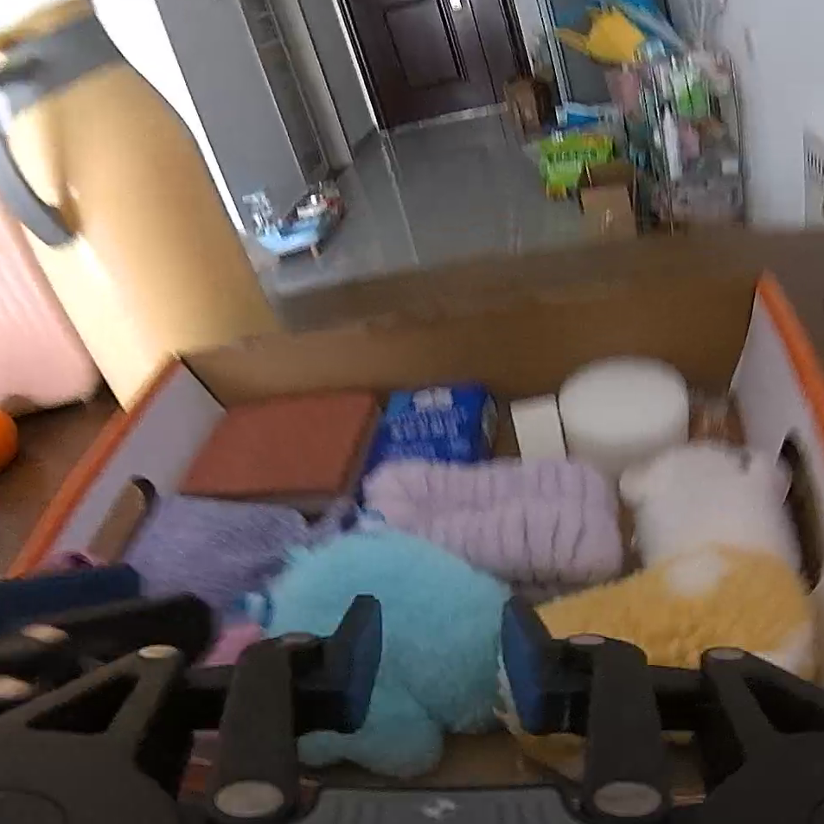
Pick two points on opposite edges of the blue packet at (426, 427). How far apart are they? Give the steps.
Actual size ≈ 5.9 cm
Endpoints: (375, 432), (494, 421)
Size in the image = √((494 − 375)² + (432 − 421)²) = 120 px
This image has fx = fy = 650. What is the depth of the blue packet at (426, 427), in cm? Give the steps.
Distance = focal length × actual size ÷ size in the image = 650 × 5.9 ÷ 120 = 32.0 cm
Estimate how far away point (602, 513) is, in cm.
22.9
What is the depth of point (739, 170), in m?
1.65
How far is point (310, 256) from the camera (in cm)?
276.8
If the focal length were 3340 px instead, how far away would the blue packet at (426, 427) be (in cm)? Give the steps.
Distance = focal length × actual size ÷ size in the image = 3340 × 5.9 ÷ 120 = 164.2 cm
